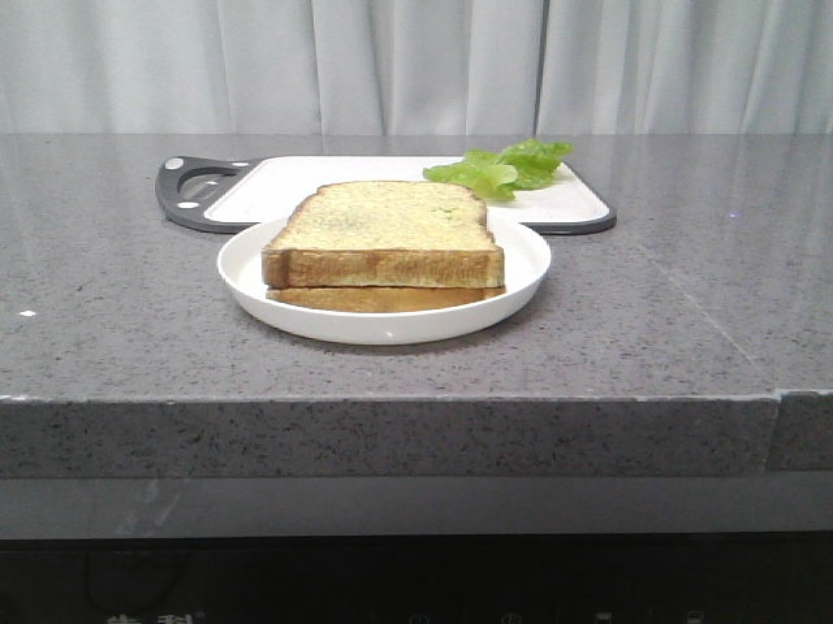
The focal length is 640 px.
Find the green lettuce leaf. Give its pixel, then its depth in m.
(529, 163), 0.547 m
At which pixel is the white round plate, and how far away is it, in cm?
(240, 251), 37.7 cm
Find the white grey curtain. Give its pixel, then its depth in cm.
(69, 68), 81.9 cm
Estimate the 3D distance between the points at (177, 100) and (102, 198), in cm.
17.4
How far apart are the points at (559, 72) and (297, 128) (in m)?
0.344
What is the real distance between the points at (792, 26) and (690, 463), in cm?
75.4
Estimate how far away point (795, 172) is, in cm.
89.4
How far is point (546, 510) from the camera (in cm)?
30.7
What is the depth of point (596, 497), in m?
0.305
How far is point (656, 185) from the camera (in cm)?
86.6
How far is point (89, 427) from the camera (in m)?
0.263
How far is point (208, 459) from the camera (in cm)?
26.9
